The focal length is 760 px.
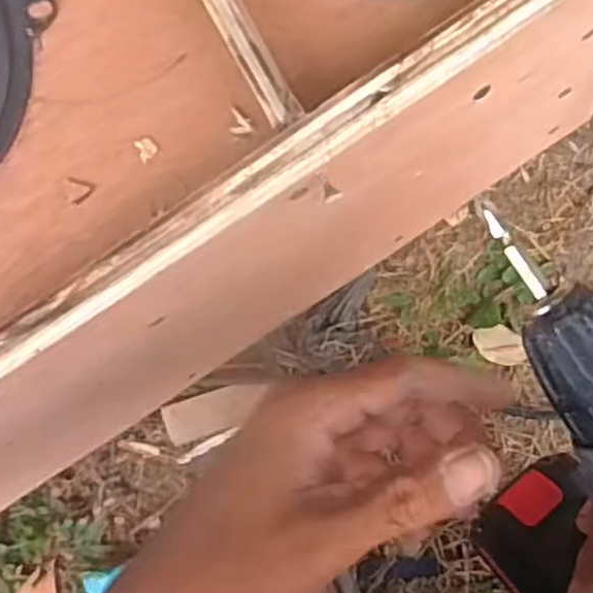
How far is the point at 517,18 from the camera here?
25.4 centimetres

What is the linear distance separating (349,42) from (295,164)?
0.061 meters

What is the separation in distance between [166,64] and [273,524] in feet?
0.577

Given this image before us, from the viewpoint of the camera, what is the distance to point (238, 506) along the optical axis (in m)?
0.272

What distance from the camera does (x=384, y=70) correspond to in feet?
0.868

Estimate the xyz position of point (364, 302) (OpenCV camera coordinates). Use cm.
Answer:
(5.2, 0.6, 56.2)

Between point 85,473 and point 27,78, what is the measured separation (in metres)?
0.367

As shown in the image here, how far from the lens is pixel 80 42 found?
32.3cm

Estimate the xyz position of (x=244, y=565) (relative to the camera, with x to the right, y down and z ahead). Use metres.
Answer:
(-0.017, 0.094, 0.265)

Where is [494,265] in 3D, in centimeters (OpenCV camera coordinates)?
(14.4, -2.2, 53.8)

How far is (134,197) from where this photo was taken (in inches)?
12.45

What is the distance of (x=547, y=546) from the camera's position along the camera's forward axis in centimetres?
38.0

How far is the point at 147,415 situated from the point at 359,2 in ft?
1.253

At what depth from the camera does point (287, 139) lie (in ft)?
0.888

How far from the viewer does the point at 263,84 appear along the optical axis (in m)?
0.273

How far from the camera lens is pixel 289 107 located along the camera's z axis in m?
0.273
